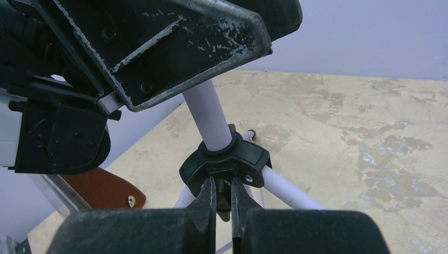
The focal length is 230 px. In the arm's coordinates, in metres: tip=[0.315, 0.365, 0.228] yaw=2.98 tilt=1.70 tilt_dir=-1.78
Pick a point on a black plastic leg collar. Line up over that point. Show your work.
Black plastic leg collar: pixel (224, 159)
Spot straight below the gripper: (224, 186)
Offset right in the picture ≈ 0.005 m
Offset up in the picture ≈ 0.013 m
Picture right, in the arm's axes = (cos(yaw), sin(yaw)) = (cos(2.98), sin(2.98)) = (-0.987, 0.161)
Picture up, in the arm's axes = (-sin(yaw), cos(yaw)) = (-0.161, -0.987)
Move = offset right × picture right + offset up × picture up = 0.005 × (-0.987, 0.161) + 0.013 × (-0.161, -0.987) = (-0.007, -0.012) m
New position = tip + move = (0.315, 0.365) + (-0.007, -0.012) = (0.308, 0.353) m
Distance to move = √((-0.007)² + (-0.012)²) = 0.014 m
Lined up before the move (within 0.02 m)? 0.014 < 0.02, so yes
